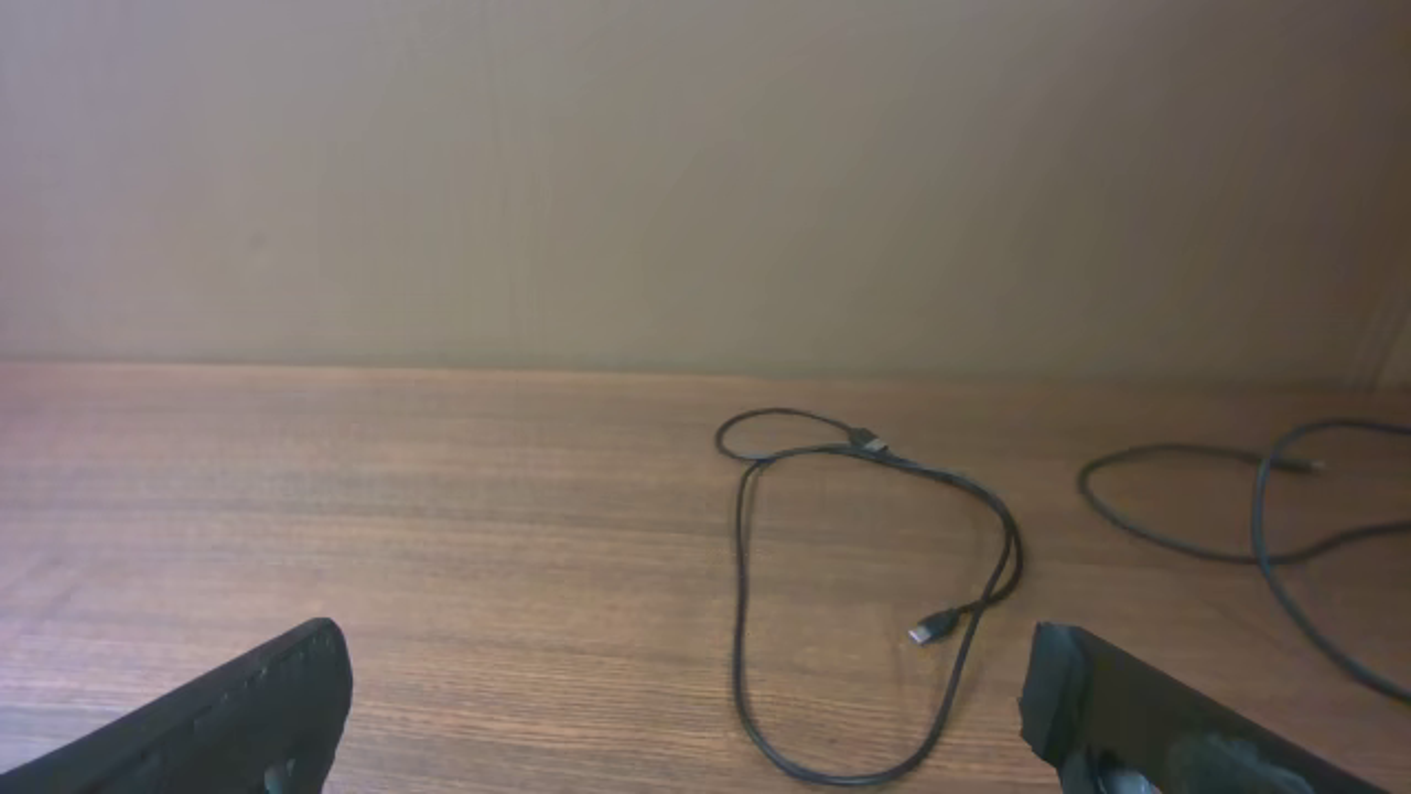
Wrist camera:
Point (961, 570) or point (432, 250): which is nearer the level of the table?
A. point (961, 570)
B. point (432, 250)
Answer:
A. point (961, 570)
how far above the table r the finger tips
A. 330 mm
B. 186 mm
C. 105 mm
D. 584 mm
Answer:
B. 186 mm
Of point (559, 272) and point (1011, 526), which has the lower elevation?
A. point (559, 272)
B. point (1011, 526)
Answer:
B. point (1011, 526)
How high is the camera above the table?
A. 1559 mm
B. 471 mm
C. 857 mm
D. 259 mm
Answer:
D. 259 mm
